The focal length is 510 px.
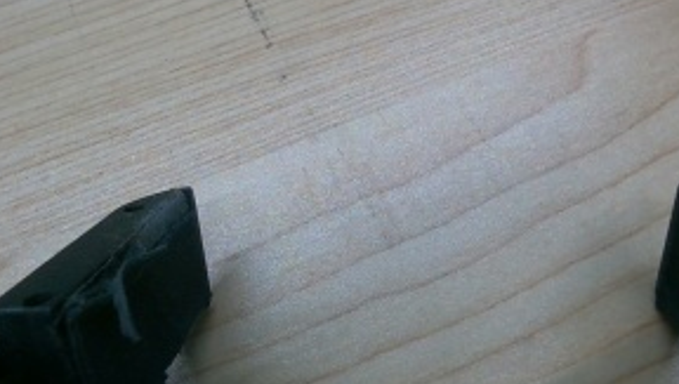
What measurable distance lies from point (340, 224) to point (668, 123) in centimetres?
7.9

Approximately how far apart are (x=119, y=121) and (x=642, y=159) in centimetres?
12.0

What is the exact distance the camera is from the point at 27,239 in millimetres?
114

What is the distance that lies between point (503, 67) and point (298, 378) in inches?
3.35

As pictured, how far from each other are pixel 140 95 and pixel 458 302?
0.09 meters

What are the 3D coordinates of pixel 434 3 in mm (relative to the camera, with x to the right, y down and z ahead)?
(25, -49, 133)

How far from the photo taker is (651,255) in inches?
3.87

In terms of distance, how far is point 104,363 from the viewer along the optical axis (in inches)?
2.60

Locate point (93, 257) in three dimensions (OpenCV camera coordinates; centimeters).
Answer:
(-3.2, 0.9, 7.1)

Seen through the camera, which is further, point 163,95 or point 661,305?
point 163,95

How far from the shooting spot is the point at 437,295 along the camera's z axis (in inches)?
3.92

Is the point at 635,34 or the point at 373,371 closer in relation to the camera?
the point at 373,371

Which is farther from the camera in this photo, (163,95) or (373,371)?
(163,95)

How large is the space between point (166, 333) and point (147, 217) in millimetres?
18

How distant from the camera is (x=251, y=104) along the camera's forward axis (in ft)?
0.41

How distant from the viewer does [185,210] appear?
8.8 cm

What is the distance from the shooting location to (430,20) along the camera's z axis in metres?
0.13

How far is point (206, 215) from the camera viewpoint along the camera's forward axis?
0.369 feet

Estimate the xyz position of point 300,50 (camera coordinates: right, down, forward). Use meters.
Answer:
(-0.009, -0.035, 0.130)

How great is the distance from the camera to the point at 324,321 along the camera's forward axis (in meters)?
0.10
